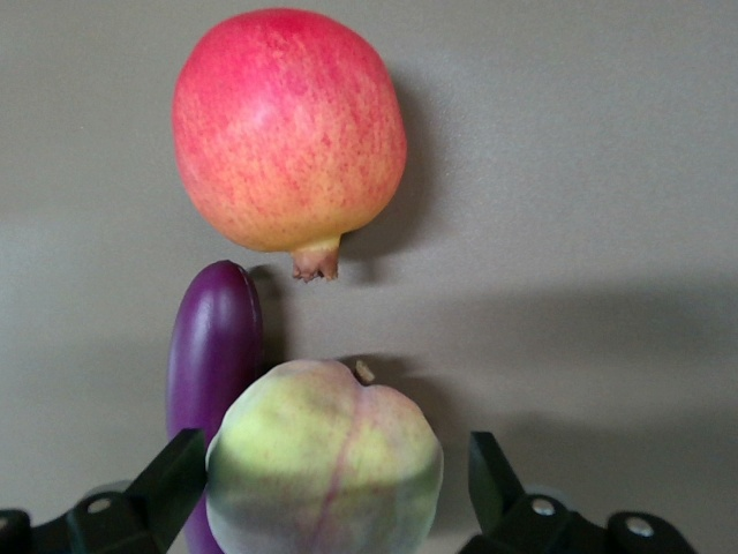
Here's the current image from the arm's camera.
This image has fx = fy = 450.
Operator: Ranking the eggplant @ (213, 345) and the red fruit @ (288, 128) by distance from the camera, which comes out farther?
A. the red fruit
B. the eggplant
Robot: B.
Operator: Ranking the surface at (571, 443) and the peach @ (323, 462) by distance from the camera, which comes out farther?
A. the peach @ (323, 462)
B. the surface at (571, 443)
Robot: B.
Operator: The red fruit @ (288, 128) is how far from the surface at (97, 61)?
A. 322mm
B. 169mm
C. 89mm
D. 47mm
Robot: B.
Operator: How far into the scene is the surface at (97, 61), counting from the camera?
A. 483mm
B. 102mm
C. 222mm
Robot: C.
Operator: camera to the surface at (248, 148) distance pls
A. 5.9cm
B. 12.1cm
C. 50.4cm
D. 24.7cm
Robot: B.
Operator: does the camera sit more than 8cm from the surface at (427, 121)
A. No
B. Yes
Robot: B.
